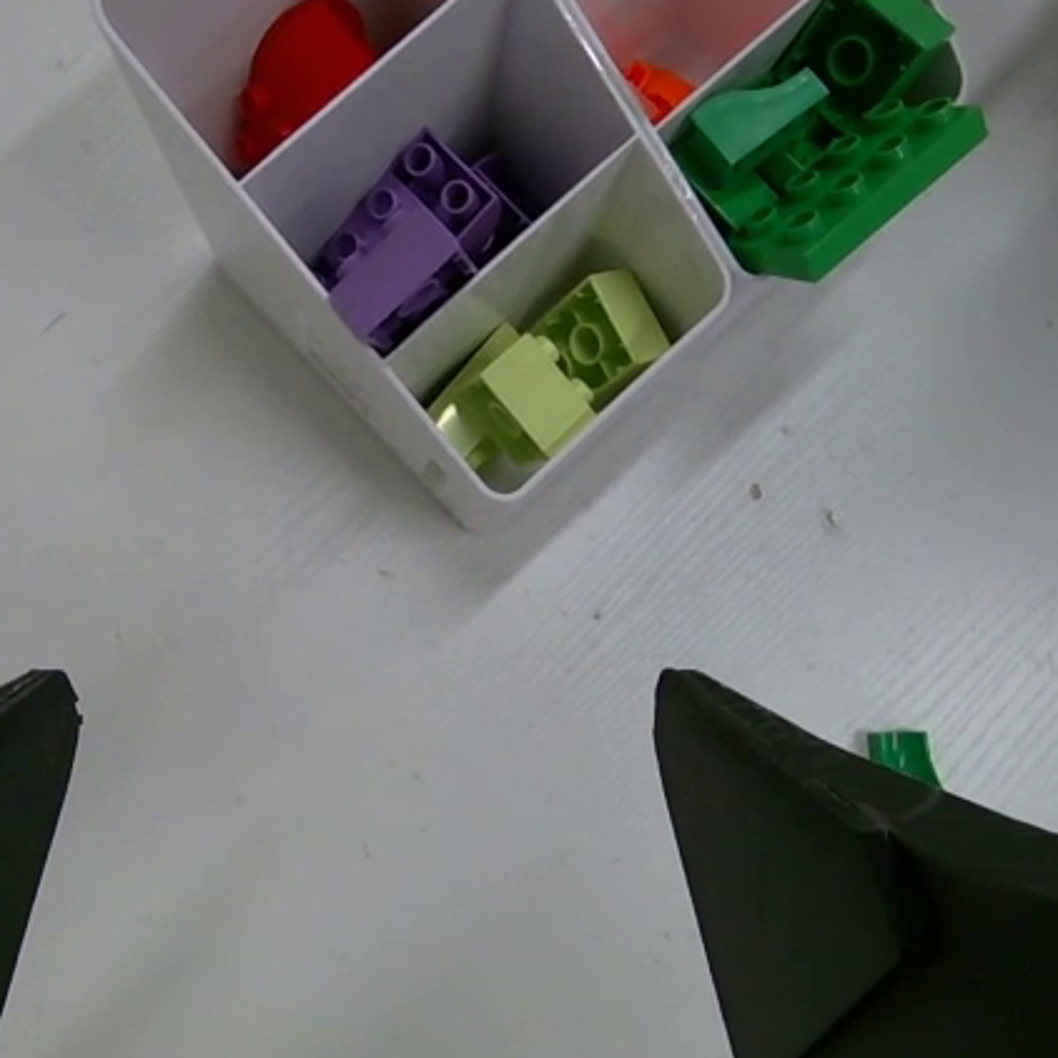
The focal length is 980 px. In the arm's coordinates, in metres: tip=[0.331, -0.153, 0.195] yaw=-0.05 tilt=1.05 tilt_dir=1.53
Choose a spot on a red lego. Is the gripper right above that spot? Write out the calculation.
Red lego: at (314, 51)
Where the gripper would land: (390, 721)
Offset right in the image ≈ -0.016 m
Offset up in the image ≈ 0.179 m
Image right, in the arm's axes = (cos(yaw), sin(yaw)) = (cos(-0.05), sin(-0.05)) = (0.999, -0.050)
Image up, in the arm's axes = (-sin(yaw), cos(yaw)) = (0.050, 0.999)
Move = offset right · image right + offset up · image up = -0.016 · (0.999, -0.050) + 0.179 · (0.050, 0.999) = (-0.007, 0.180) m
New position = tip + move = (0.331, -0.153) + (-0.007, 0.180) = (0.324, 0.027) m
Length of the move = √((-0.007)² + 0.180²) = 0.180 m
Lined up (within 0.02 m)? 0.180 ≥ 0.02, so no
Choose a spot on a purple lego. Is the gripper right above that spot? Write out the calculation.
Purple lego: at (414, 244)
Where the gripper would land: (390, 721)
Offset right in the image ≈ 0.011 m
Offset up in the image ≈ 0.109 m
Image right, in the arm's axes = (cos(yaw), sin(yaw)) = (cos(-0.05), sin(-0.05)) = (0.999, -0.050)
Image up, in the arm's axes = (-sin(yaw), cos(yaw)) = (0.050, 0.999)
Move = offset right · image right + offset up · image up = 0.011 · (0.999, -0.050) + 0.109 · (0.050, 0.999) = (0.016, 0.108) m
New position = tip + move = (0.331, -0.153) + (0.016, 0.108) = (0.347, -0.045) m
Length of the move = √(0.016² + 0.108²) = 0.109 m
Lined up (within 0.02 m)? 0.109 ≥ 0.02, so no
